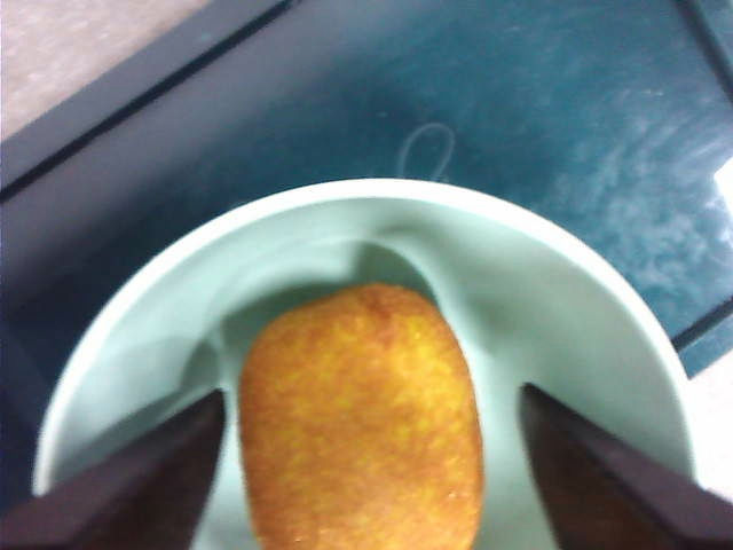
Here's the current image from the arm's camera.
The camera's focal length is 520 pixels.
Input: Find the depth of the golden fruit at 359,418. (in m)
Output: Approximately 0.103 m
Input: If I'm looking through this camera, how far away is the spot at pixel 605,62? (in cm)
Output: Approximately 15.3 cm
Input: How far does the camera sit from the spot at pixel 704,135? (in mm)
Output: Approximately 156 mm
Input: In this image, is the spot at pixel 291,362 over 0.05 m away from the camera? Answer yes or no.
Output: Yes
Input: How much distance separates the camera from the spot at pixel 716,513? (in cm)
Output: Approximately 7.1 cm
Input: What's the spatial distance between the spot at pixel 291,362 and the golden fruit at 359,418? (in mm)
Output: Approximately 18 mm
